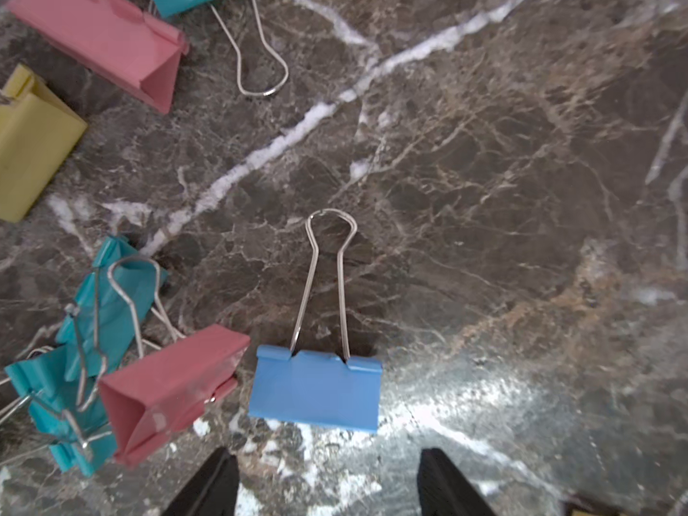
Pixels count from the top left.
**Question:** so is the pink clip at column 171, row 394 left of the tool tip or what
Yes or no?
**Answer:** yes

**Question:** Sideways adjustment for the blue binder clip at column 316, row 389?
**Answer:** 5 millimeters left

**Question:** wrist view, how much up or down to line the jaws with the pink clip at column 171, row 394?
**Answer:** 14 millimeters up

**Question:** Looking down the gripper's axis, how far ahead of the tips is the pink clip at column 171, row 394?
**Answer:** approximately 12 millimeters

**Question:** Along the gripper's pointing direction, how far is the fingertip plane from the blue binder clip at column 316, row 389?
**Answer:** approximately 33 millimeters

